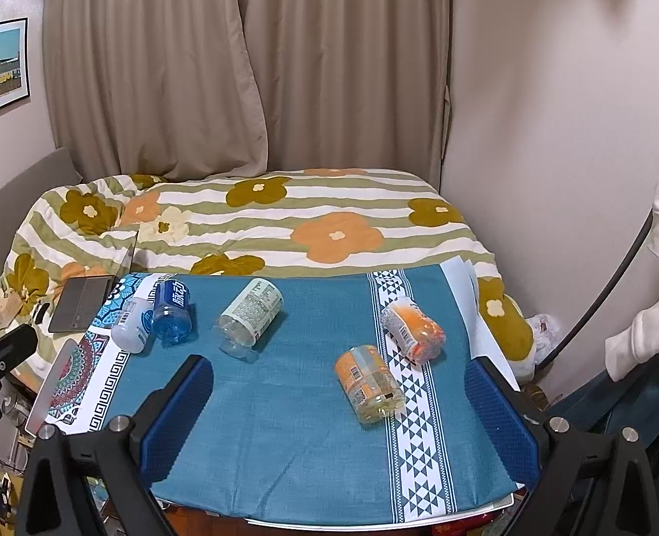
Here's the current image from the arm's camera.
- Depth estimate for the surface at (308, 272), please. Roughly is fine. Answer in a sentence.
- It's 85 centimetres away.
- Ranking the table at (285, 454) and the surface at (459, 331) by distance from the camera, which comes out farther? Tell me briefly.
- Farther: the surface at (459, 331)
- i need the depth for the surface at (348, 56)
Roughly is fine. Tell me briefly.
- Approximately 118 centimetres.
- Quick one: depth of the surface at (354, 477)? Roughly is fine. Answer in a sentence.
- That's 27 centimetres.
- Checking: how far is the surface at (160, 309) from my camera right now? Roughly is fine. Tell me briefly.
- About 40 centimetres from the camera.
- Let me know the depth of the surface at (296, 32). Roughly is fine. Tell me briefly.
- Around 108 centimetres.
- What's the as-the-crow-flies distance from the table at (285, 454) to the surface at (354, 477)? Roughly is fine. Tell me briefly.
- Just about 8 centimetres.
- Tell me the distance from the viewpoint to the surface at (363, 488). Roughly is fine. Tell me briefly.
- Looks like 26 centimetres.
